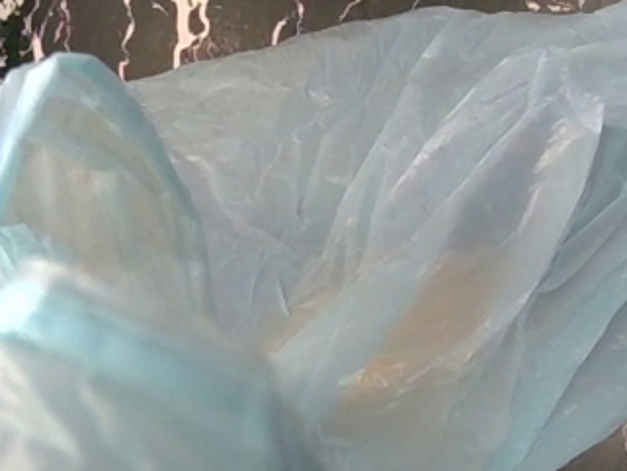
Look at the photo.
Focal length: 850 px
**Can you tell how far the spot at (208, 36) is from the camera?**
~41.1 centimetres

**closer to camera: the spot at (155, 69) or the spot at (575, 276)?**
The spot at (575, 276)

**I wonder if the spot at (108, 32) is further away from the camera than the spot at (575, 251).**
Yes

**Estimate the camera's range to the spot at (626, 395).**
~28.5 centimetres

**What's the range from the camera to the spot at (370, 0)?**
~37.2 centimetres

**Could you tell me how far apart the spot at (575, 276) and the spot at (626, 395) really are?**
~6.5 centimetres

**How much is the distance from the spot at (208, 36) to the spot at (370, 0)?**
~8.4 centimetres

